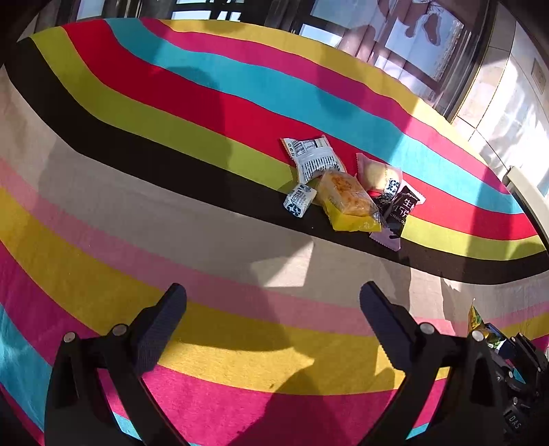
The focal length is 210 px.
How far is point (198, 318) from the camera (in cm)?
11.1
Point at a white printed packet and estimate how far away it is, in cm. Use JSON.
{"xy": [314, 160], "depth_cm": 21.5}
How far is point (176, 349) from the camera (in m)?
0.10
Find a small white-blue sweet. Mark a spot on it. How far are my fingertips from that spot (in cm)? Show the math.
Where the fingertips would meet: at (274, 281), depth ≈ 13.1 cm
Small white-blue sweet: at (299, 200), depth ≈ 18.8 cm
Forward = object depth - fingertip depth = 18.8 - 13.1 = 5.7 cm
Right of the fingertips ≈ 2.3 cm
Down from the fingertips ≈ -5.8 cm
Distance = sqrt(forward^2 + right^2 + down^2) = sqrt(5.7^2 + 2.3^2 + (-5.8)^2) = 8.5 cm
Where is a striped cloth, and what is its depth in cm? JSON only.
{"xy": [154, 113], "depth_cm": 18.2}
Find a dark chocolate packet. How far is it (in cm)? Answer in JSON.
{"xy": [404, 209], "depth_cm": 21.3}
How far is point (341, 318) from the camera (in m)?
0.14
